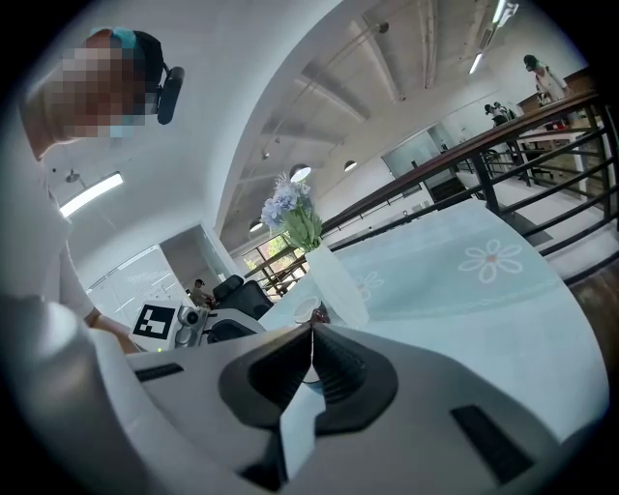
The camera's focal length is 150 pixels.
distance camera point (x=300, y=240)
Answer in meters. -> The depth is 0.278 meters.
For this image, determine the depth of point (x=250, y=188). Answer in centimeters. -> 416.0 centimeters.
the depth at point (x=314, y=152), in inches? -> Close to 175.2 inches.
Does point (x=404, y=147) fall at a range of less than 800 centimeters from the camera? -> yes
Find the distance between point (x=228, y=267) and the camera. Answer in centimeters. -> Close to 259.7 centimeters.
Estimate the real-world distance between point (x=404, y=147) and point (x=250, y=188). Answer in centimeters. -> Best guess: 544.7 centimeters.
